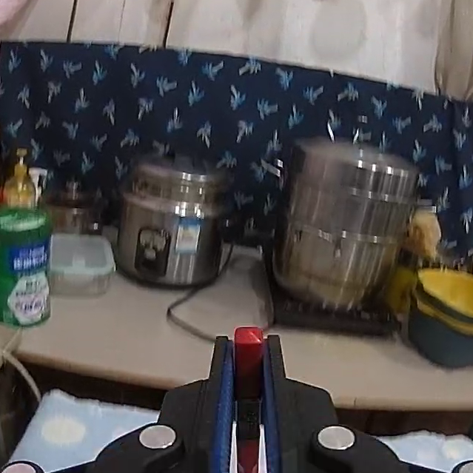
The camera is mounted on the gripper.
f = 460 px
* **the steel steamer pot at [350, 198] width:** 255 millimetres
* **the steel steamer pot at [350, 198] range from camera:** 840 millimetres
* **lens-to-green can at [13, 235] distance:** 655 millimetres
